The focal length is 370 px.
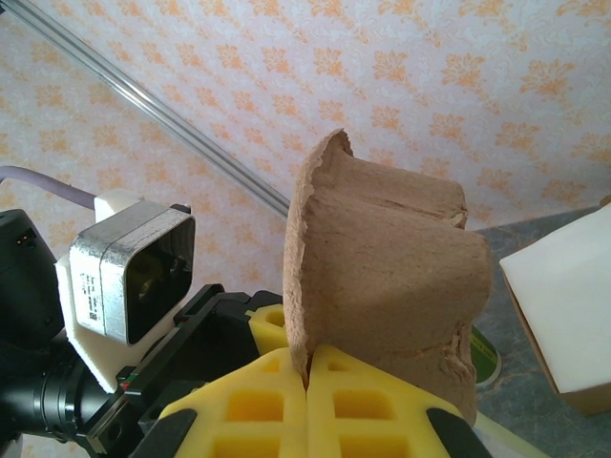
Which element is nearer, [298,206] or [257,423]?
[257,423]

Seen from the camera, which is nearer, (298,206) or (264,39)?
(298,206)

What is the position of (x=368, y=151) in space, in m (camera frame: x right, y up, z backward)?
(0.107, 0.134, -0.671)

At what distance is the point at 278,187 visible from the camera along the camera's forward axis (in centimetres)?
92.7

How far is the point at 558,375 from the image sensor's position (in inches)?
15.53

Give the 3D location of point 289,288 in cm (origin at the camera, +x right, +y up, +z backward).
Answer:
(-0.4, -1.4, -8.4)

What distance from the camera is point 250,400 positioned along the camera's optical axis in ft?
0.230

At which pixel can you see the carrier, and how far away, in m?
[391,259], 0.097 m

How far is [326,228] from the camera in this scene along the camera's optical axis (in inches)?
3.73

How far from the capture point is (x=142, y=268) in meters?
0.138

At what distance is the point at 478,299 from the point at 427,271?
0.062 feet

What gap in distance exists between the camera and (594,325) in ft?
1.309

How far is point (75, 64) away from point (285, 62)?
50.6 centimetres

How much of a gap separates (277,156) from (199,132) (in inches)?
8.08

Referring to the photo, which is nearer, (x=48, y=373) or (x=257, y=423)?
(x=257, y=423)

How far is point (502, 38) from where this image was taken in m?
0.418

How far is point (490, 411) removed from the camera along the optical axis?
481 mm

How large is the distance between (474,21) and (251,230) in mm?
652
